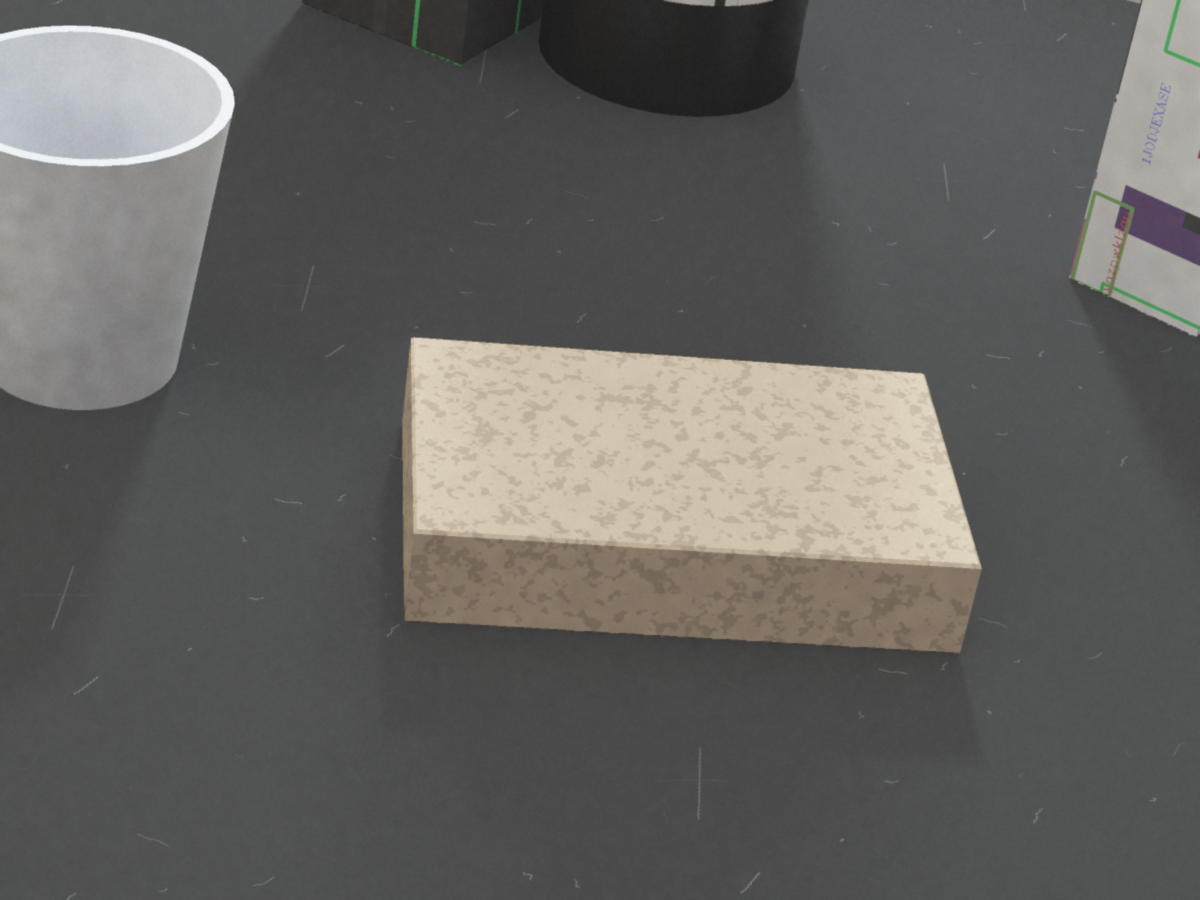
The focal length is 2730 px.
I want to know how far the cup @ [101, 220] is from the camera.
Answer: about 671 mm
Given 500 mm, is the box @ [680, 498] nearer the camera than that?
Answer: nope
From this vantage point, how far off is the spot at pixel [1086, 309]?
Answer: about 821 mm
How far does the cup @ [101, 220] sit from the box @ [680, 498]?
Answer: about 158 mm
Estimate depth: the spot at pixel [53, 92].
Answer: about 721 mm
